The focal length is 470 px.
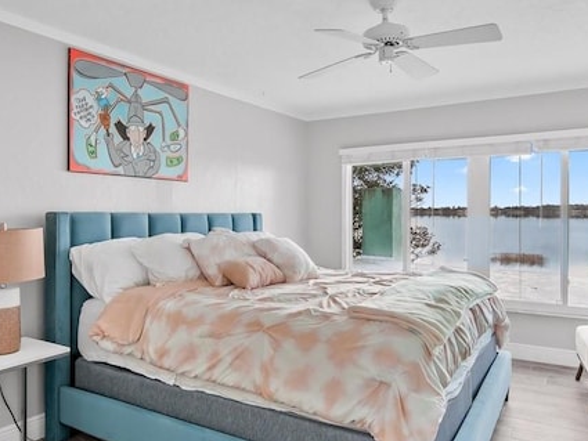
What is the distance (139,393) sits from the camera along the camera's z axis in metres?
2.65

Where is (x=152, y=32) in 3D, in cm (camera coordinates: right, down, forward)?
(-94, -126, 313)

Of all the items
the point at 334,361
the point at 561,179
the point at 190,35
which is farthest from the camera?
the point at 561,179

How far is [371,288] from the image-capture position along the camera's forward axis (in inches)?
120

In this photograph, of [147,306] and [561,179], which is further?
[561,179]

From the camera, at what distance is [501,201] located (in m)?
4.75

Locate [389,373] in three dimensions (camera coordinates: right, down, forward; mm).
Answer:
(381, 611, 1902)

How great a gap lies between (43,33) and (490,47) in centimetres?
306

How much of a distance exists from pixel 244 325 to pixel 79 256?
1301 mm

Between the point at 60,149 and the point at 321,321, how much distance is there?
214 cm

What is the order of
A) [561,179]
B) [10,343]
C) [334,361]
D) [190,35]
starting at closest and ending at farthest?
1. [334,361]
2. [10,343]
3. [190,35]
4. [561,179]

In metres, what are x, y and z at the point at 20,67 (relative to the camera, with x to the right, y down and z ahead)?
(-1.69, -0.95, 2.91)

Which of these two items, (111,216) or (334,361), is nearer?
(334,361)

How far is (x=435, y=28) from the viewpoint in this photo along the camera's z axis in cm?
301

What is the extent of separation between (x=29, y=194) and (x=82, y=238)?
0.41 meters

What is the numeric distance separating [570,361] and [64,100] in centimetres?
471

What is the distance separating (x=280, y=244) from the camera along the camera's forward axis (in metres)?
3.66

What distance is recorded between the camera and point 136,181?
367 cm

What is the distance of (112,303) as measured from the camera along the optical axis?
2.83 m

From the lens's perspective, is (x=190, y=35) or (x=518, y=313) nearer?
(x=190, y=35)

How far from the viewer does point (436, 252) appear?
202 inches

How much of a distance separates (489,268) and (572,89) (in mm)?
1862

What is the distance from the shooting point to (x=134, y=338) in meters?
2.67
